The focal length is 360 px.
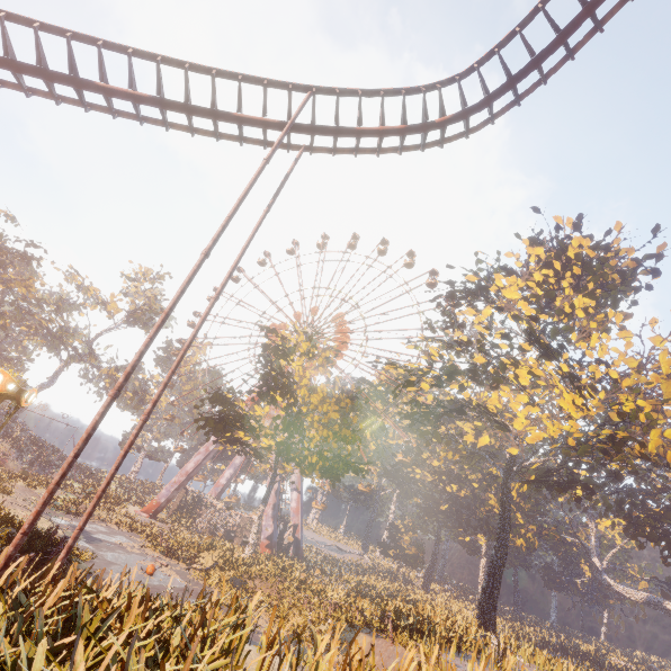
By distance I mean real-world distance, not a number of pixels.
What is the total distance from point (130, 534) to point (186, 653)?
28857 millimetres

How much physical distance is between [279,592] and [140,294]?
191ft

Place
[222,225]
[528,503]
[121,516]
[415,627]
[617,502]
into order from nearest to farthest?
[222,225] → [415,627] → [121,516] → [617,502] → [528,503]

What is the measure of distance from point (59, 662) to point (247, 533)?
122 feet

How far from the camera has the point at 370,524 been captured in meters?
67.8

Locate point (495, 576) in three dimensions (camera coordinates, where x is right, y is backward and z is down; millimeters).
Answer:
(10761, -23629, 16226)

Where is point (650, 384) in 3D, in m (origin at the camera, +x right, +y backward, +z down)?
(16.75, -18.81, 2.63)

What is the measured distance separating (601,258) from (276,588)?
102ft

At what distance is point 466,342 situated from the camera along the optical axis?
1295 inches

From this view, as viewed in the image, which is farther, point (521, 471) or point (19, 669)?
point (521, 471)

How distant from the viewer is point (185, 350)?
10264 mm

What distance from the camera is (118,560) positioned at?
19.4 m

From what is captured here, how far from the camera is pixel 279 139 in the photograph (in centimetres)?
1173

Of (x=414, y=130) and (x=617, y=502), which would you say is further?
(x=617, y=502)

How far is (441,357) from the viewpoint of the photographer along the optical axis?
25.4m

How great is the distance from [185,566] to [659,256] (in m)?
41.9

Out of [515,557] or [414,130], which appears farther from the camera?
[515,557]

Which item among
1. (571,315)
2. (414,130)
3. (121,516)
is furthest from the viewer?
(121,516)

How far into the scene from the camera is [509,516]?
83.9 feet

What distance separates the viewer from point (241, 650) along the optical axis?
6.40 meters

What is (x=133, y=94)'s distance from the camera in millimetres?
12561

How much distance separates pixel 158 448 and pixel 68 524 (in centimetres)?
5701

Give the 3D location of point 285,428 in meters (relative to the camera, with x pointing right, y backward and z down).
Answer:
(-3.55, -25.52, 6.64)
